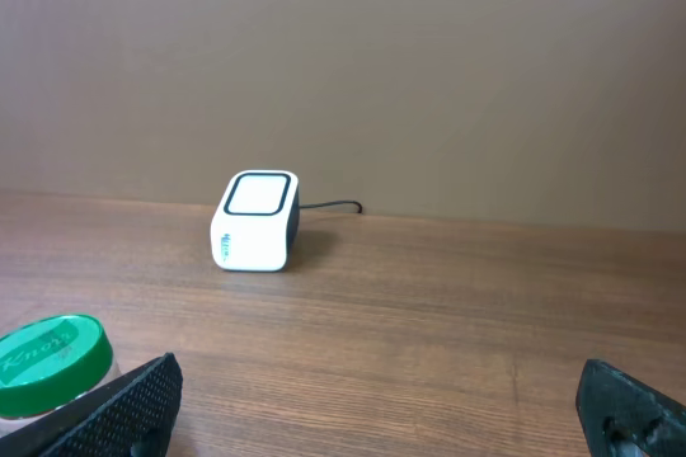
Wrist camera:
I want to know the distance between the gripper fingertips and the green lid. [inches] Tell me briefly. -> Close to 10 inches.
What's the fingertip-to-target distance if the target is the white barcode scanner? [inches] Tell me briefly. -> 16 inches, roughly.
